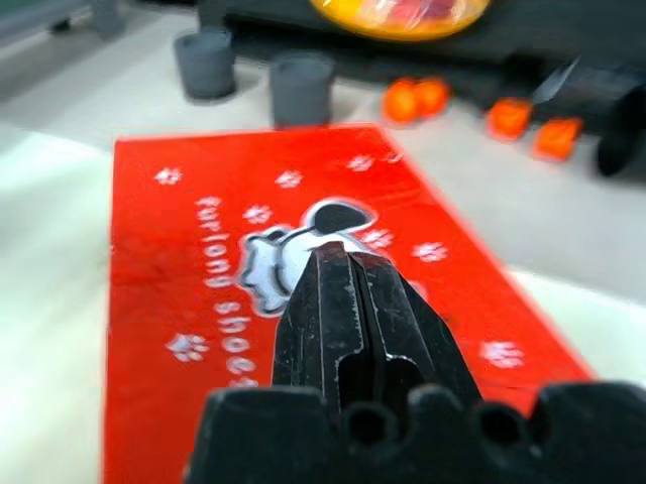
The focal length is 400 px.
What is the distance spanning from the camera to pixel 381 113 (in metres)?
0.423

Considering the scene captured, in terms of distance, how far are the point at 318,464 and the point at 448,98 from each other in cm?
43.7

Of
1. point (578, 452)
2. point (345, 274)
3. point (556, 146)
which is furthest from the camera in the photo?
point (556, 146)

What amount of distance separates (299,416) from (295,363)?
18mm

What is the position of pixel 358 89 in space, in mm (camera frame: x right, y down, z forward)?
(46, -173, 449)

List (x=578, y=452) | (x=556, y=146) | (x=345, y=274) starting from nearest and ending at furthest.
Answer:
(x=578, y=452)
(x=345, y=274)
(x=556, y=146)

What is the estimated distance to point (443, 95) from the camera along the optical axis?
0.412 m

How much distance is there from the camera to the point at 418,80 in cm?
41.5

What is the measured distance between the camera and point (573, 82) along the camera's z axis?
35.6cm

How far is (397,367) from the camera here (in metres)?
0.063

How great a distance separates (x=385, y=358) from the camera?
6.2 cm

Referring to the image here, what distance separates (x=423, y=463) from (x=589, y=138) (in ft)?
1.353

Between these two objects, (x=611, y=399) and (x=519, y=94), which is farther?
(x=519, y=94)

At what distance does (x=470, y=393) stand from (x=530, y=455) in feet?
0.040

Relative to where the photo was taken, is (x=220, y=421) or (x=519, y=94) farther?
(x=519, y=94)

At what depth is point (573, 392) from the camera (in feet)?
0.178

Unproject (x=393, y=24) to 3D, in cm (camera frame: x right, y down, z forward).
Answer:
(7.1, -20.7, 37.5)

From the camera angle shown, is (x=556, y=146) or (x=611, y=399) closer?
(x=611, y=399)

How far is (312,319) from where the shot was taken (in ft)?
0.231

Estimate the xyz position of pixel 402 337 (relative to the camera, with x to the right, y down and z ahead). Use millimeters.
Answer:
(14, 16, 66)

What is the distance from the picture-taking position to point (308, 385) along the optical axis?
61 millimetres

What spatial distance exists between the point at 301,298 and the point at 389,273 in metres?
0.018

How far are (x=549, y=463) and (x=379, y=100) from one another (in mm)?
432
